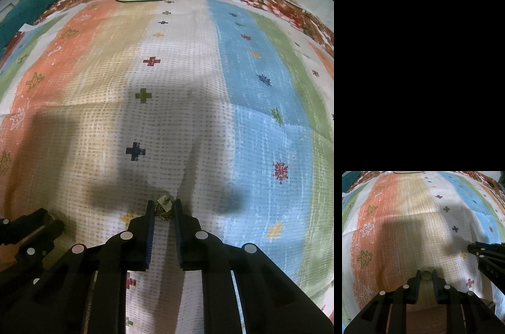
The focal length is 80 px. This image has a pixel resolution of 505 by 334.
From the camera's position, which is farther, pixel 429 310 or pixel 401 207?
pixel 401 207

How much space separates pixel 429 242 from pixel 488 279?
15.8 centimetres

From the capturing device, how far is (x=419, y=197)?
0.542 ft

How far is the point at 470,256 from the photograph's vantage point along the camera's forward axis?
0.134m

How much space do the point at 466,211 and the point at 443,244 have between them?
0.411ft

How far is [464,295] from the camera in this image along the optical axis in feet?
0.206

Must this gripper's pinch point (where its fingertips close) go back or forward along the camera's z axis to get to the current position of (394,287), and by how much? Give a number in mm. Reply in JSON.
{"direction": "back", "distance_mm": 19}

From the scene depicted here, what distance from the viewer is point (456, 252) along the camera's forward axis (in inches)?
5.31

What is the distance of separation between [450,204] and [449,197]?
3.9cm

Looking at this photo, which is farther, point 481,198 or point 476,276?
point 481,198

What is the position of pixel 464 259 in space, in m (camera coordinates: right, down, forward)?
(0.078, 0.014, 0.132)

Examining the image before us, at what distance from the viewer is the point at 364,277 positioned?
105 mm

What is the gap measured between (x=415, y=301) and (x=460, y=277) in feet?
0.321

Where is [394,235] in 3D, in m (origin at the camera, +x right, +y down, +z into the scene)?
(-0.054, -0.032, 0.135)

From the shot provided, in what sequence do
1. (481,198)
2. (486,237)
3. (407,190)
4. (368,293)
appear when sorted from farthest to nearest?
(481,198) → (407,190) → (486,237) → (368,293)

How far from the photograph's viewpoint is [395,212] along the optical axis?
148 mm

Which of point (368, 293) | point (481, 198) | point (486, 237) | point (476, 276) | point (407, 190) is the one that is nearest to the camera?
point (368, 293)

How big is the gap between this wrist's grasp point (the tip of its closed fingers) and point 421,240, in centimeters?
5.9

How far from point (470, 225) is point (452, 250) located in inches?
3.33

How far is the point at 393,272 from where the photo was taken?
117 mm

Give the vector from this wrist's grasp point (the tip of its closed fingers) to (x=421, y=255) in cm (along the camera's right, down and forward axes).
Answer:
(-0.8, -3.1, -0.1)

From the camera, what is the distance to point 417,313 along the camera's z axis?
0.335 ft

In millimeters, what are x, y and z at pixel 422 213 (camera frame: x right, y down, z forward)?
(-3, -82, 150)

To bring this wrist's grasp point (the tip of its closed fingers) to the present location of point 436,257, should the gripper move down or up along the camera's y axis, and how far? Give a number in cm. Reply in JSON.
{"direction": "up", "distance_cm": 2.9}

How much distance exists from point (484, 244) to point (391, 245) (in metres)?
0.175

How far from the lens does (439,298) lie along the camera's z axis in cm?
6.4

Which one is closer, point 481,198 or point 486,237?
point 486,237
